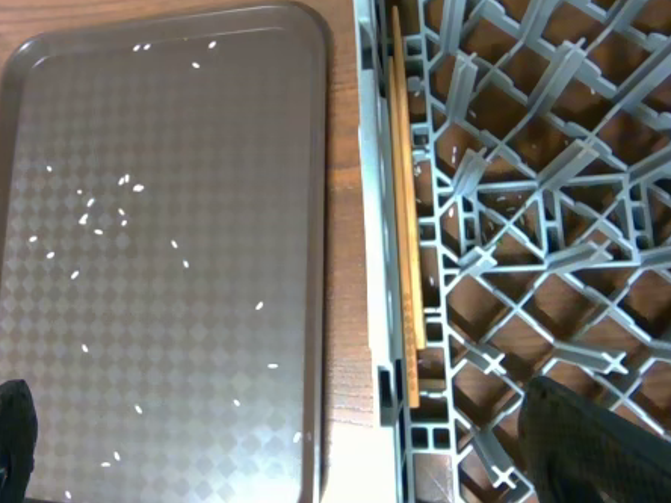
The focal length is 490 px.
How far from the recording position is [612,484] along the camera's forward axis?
72 millimetres

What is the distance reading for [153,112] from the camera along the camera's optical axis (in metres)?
0.392

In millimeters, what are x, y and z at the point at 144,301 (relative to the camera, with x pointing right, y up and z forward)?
(-151, -39, 373)

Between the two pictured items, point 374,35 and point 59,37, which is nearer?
point 374,35

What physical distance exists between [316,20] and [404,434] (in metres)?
0.308

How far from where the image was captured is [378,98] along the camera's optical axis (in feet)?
0.946

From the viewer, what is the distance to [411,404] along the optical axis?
31.9 cm

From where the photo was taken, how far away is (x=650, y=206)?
325 millimetres

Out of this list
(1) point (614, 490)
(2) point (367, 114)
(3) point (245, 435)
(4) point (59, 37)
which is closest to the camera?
(1) point (614, 490)

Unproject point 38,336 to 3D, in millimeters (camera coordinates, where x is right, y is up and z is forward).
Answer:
(-247, -71, 383)

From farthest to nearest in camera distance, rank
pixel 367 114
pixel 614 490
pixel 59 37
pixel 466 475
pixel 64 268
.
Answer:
pixel 59 37
pixel 64 268
pixel 466 475
pixel 367 114
pixel 614 490

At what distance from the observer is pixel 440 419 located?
1.067 feet

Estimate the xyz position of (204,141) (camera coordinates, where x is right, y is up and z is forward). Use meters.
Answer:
(-0.105, 0.089, 0.383)

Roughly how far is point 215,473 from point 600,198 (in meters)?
0.321

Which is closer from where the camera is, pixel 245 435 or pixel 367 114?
pixel 367 114

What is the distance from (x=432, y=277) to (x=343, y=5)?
224 millimetres

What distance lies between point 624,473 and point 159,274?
353 mm

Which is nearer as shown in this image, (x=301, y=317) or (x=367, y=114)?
(x=367, y=114)

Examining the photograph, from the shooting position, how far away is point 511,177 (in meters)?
0.342

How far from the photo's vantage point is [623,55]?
34.1 cm

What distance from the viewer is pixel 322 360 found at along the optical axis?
1.153 feet

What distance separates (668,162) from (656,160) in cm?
1.2

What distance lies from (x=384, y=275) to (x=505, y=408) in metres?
0.134
